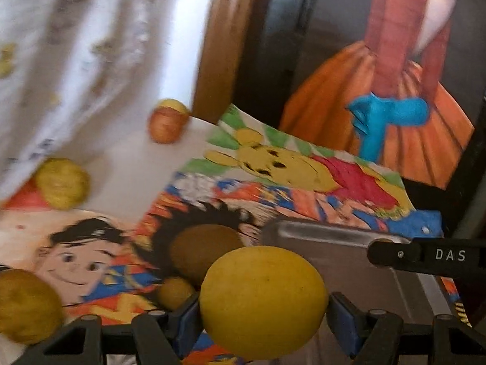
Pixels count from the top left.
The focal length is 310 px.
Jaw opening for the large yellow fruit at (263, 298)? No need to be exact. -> My estimate is 5 centimeters.
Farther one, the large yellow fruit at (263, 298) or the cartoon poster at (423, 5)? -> The cartoon poster is deeper.
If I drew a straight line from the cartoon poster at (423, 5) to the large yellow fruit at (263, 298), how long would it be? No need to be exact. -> Best guess: 89 centimeters.
